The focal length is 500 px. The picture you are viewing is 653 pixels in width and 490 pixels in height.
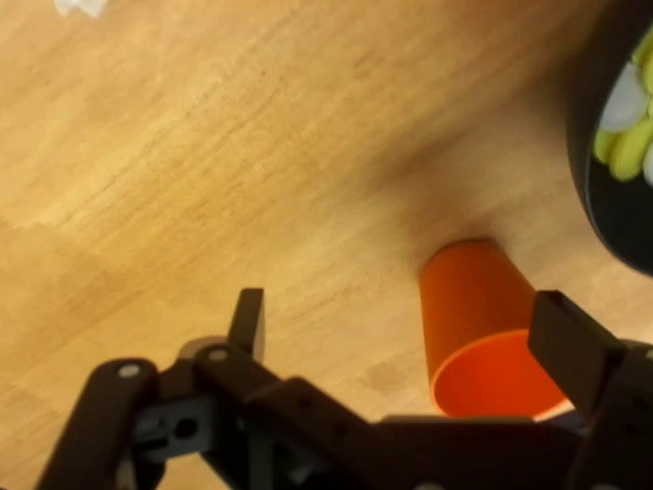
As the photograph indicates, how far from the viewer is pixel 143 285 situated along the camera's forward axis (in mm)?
315

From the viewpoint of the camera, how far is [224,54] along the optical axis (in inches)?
9.12

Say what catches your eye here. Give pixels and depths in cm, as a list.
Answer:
- cup [470, 300]: 25.9 cm
- table [69, 170]: 26.3 cm

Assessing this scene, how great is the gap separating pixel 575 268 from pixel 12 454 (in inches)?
18.78

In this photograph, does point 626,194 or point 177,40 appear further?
point 626,194

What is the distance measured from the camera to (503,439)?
0.092m

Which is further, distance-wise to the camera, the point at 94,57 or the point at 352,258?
the point at 352,258

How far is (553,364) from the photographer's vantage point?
5.90 inches

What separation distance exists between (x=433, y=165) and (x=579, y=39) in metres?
0.086

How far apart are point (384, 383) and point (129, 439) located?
1.047 feet

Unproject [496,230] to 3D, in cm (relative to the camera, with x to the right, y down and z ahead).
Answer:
(10.1, -0.9, 30.3)

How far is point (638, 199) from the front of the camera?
26.3 cm

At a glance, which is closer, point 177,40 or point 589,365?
point 589,365

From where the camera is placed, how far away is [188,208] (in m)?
0.281

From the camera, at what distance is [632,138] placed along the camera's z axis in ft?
0.838

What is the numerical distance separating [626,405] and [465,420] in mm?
29

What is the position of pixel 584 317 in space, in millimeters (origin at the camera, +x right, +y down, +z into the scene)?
(70, 20, 140)

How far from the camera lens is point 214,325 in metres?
0.341
